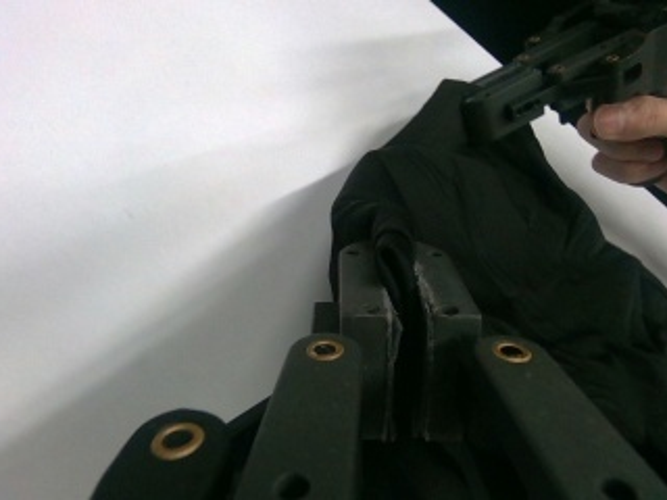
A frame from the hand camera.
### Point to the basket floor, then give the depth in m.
No basket floor in view, so I can't say.

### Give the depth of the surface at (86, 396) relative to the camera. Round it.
0.11 m

